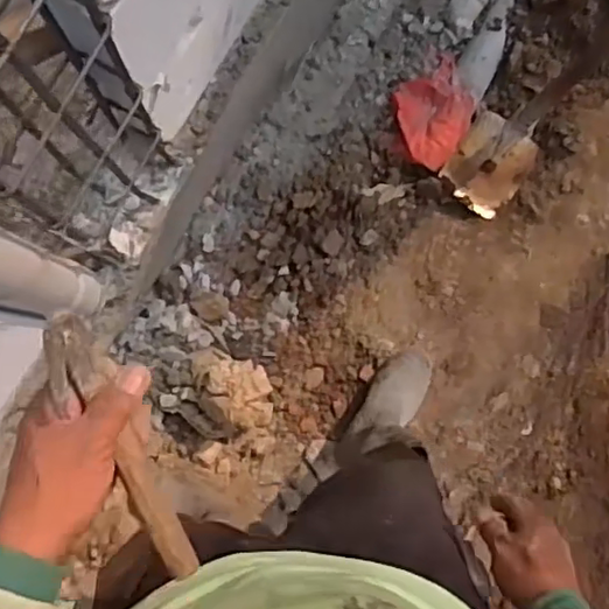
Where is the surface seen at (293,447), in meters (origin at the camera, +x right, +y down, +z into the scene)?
(-0.020, 0.268, 1.316)

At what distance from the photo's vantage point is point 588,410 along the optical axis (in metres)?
1.64

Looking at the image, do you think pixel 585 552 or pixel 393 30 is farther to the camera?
pixel 585 552

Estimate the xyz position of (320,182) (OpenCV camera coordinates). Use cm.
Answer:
(3.2, -24.3, 137.4)

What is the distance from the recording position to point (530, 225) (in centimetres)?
136.1

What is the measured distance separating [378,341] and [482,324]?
201 millimetres

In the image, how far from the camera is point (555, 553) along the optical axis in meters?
0.62

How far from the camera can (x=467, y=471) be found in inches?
52.18

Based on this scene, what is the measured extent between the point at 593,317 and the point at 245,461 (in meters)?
0.93

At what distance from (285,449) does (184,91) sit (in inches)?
26.68

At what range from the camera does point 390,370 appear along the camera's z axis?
1.32 m

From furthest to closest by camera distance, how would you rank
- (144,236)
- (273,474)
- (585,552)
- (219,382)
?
(585,552)
(273,474)
(219,382)
(144,236)

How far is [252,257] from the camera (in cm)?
134.9

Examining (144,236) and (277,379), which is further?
(277,379)

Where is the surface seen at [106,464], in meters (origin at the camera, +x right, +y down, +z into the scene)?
(-0.126, 0.102, 0.450)

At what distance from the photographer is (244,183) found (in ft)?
4.41

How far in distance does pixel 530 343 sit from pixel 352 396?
358mm

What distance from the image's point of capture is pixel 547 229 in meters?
1.35

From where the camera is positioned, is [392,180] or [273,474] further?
[392,180]

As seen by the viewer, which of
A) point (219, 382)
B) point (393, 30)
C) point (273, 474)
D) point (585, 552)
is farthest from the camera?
point (585, 552)

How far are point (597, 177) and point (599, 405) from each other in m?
0.57

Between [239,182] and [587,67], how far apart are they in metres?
0.65

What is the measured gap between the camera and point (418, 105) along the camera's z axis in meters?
1.41
